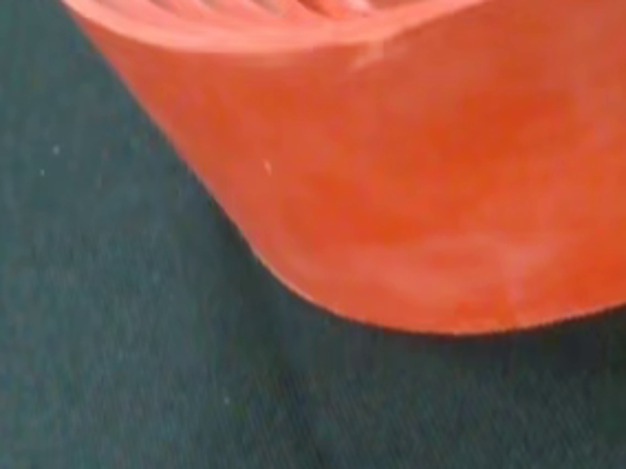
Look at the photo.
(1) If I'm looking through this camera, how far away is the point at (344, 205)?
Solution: 143 millimetres.
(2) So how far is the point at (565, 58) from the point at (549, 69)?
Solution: 2 millimetres.
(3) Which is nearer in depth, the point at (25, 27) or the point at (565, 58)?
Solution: The point at (565, 58).
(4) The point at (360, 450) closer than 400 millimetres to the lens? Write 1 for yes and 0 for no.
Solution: 1
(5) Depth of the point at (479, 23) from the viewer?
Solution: 118 millimetres.
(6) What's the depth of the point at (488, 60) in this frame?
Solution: 121 millimetres.
